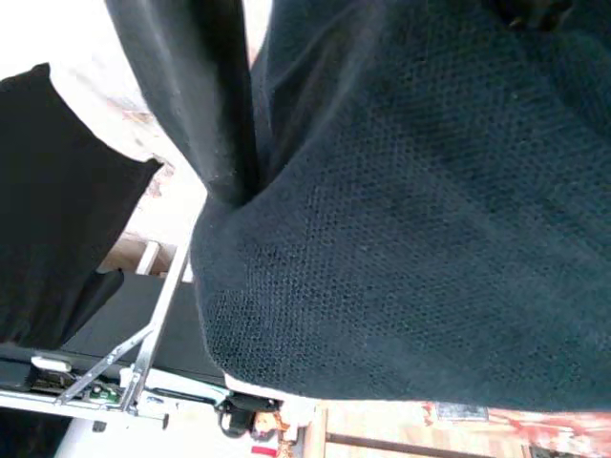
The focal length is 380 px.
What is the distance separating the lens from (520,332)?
2.63 inches

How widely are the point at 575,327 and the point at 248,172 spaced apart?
65 millimetres

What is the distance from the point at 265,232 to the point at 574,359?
60mm

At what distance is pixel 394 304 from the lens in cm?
6.6

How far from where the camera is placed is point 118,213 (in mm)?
857

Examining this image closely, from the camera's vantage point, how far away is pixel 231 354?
0.241 feet

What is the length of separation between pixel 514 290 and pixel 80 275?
2.972ft

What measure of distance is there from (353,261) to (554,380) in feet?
0.14

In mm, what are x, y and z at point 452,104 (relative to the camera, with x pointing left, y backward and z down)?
(-23, -58, -20)

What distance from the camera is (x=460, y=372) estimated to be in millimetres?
70

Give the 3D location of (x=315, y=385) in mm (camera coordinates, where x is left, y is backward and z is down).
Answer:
(-2, -73, 30)

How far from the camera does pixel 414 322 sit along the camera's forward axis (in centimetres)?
6.7

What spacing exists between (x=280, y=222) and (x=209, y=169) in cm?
1.8

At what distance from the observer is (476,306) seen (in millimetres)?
65

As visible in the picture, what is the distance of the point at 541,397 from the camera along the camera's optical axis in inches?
2.74

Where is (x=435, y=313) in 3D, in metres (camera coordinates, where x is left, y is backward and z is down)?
(-0.023, -0.066, 0.014)

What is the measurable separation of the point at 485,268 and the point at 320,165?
0.03 metres

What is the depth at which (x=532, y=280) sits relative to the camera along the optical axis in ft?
0.21
